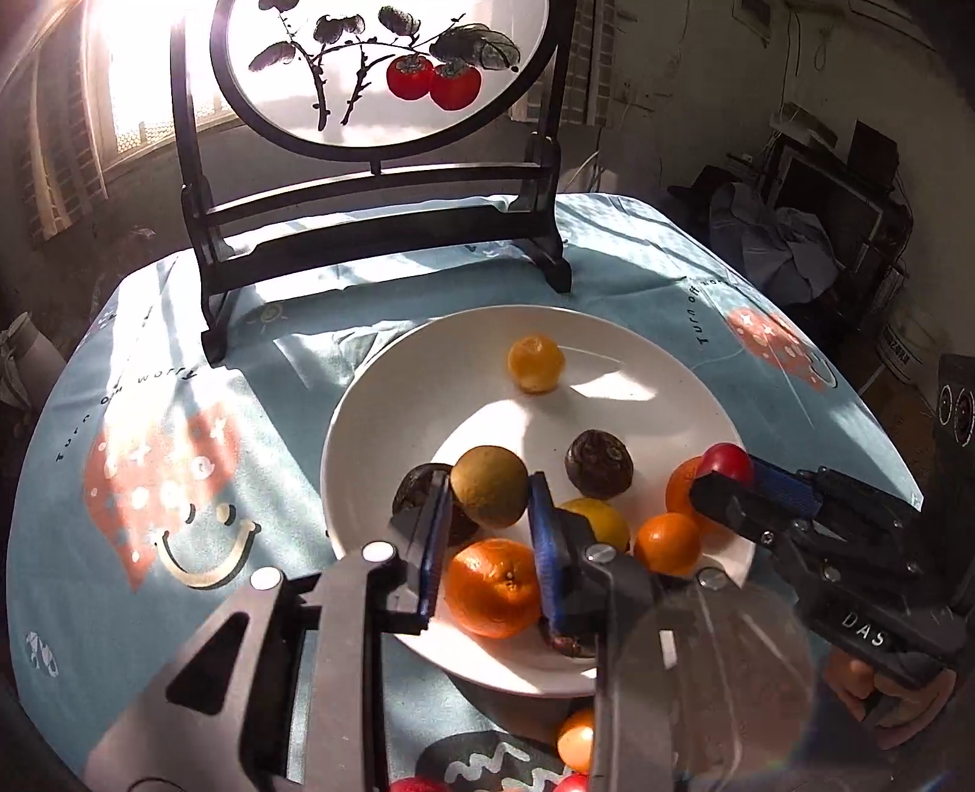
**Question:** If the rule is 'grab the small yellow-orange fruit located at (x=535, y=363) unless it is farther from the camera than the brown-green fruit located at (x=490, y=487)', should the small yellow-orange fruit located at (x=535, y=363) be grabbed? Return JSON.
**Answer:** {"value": "no"}

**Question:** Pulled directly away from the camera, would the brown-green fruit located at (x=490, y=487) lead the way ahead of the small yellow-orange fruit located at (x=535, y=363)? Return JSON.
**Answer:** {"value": "no"}

